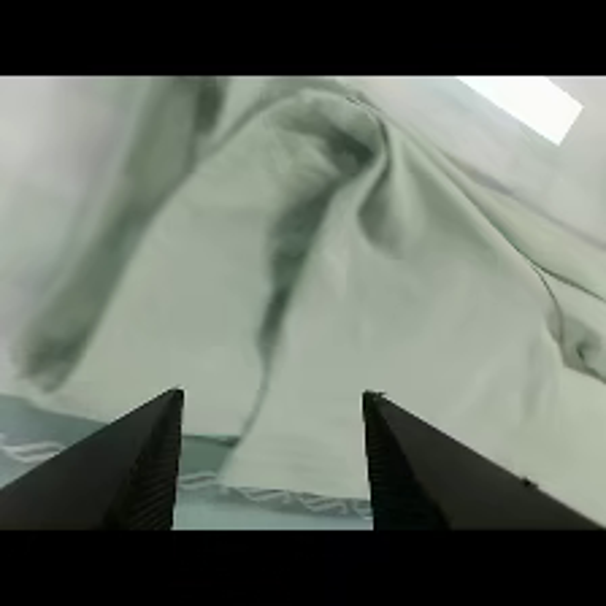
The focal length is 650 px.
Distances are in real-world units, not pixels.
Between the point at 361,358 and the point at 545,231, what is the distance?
14.7cm

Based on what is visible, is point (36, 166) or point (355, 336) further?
point (355, 336)

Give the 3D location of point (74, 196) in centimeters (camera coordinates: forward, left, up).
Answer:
(25.7, 8.2, 4.6)

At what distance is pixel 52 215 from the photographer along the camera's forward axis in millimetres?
253

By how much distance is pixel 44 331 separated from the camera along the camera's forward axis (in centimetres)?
25.5

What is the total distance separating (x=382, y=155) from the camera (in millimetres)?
325

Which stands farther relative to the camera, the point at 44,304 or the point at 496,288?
the point at 496,288

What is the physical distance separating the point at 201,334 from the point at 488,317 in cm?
17.4

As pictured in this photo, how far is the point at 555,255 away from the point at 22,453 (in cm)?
31.3

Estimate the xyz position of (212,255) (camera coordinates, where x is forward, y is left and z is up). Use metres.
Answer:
(0.288, 0.031, 0.026)

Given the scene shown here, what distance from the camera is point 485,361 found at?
37.1 centimetres

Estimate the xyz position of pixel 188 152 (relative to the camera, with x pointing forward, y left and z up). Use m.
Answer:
(0.278, 0.040, 0.069)

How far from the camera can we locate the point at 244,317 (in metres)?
0.297

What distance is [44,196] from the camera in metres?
0.251

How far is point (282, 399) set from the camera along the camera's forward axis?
30.9cm

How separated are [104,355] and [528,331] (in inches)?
9.86

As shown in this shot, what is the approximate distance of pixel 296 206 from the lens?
306 millimetres

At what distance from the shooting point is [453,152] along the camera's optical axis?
349 millimetres

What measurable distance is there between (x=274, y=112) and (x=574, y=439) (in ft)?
0.922

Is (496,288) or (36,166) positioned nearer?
(36,166)

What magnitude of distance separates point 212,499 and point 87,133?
0.545ft
